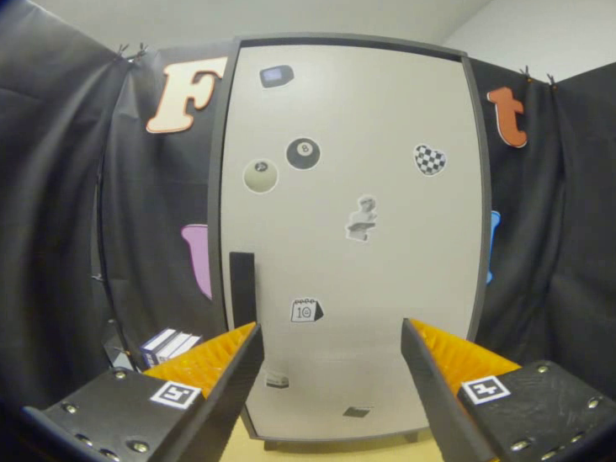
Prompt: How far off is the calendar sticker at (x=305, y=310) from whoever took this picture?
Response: 344 mm from the camera.

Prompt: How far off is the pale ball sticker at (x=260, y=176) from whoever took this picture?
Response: 329 mm from the camera.

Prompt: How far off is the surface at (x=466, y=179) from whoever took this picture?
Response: 323 mm from the camera.

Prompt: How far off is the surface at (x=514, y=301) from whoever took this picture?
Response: 831 mm from the camera.

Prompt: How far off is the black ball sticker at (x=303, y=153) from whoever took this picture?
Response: 327 mm from the camera.

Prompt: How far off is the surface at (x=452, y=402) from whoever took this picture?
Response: 64 mm from the camera.

